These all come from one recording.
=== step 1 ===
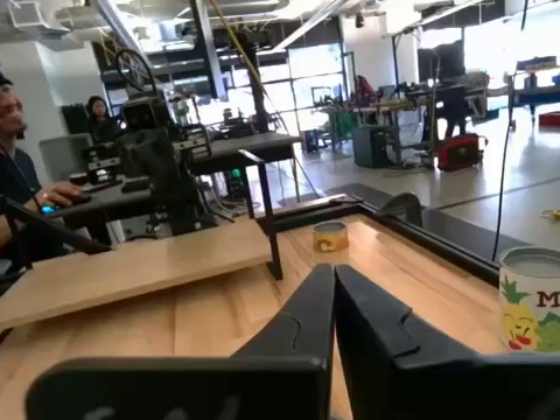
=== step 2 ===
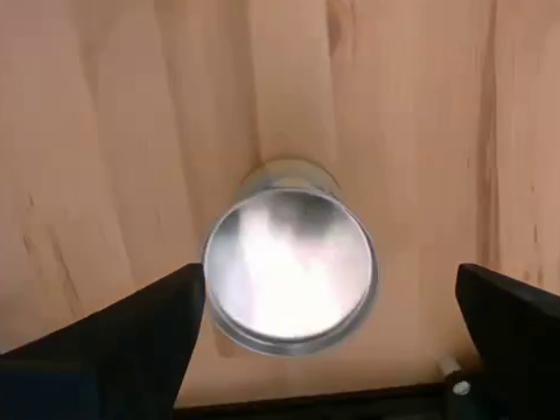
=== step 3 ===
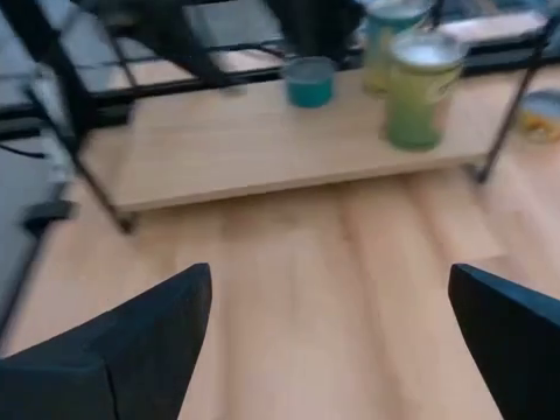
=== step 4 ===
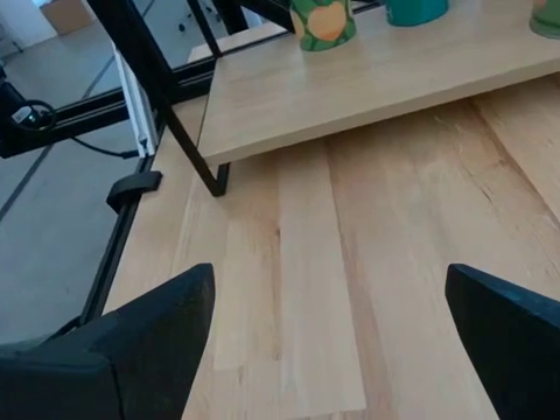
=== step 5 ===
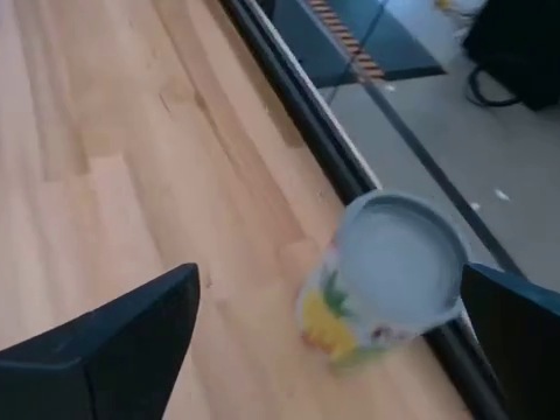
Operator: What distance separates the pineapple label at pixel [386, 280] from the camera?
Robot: Estimated at 7 inches.
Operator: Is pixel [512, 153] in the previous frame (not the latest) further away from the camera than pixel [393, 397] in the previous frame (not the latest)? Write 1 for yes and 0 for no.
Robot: 1
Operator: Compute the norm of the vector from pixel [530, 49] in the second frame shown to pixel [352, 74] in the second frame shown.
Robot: Roughly 4 inches.
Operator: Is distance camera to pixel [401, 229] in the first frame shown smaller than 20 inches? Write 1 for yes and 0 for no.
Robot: 0
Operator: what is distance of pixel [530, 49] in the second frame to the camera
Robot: Its depth is about 8 inches.
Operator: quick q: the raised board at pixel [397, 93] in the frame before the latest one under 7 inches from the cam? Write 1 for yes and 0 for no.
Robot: 0
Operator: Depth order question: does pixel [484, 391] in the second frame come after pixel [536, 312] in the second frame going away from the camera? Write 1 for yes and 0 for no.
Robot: 1
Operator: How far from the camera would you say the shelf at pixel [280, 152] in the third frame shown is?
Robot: Maybe 17 inches.
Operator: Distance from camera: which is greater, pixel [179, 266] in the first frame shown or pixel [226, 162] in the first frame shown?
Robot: Probably pixel [226, 162] in the first frame shown.
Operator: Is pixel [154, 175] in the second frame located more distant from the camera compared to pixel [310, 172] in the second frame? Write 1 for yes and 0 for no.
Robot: 1
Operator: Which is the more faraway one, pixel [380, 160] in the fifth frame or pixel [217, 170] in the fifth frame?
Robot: Probably pixel [380, 160] in the fifth frame.
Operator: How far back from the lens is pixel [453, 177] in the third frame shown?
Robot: Roughly 17 inches.
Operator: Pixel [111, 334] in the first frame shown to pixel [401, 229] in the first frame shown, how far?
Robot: That's roughly 19 inches.
